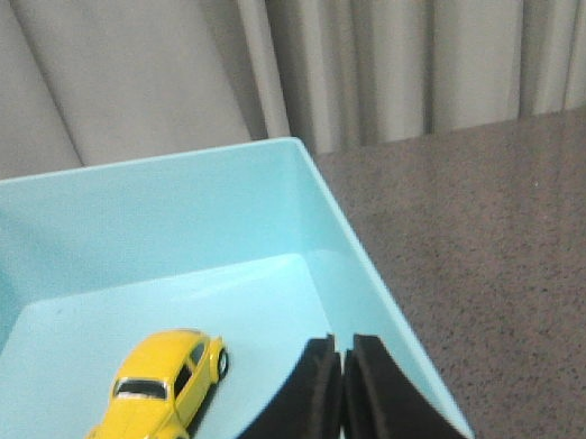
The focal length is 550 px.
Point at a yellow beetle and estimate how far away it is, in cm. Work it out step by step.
Position in the image: (165, 378)
Edges: (112, 385), (189, 424)
Span in pixels = sqrt((189 - 112)**2 + (424 - 385)**2) = 86 px
Physical span ~ 4.5 cm
Depth = focal length * physical span / span in pixels = 550 * 4.5 / 86 = 28.8 cm
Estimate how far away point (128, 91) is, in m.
0.580
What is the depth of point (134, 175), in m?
0.399
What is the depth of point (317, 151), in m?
0.699
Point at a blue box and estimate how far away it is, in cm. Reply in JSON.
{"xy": [227, 241], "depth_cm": 43.9}
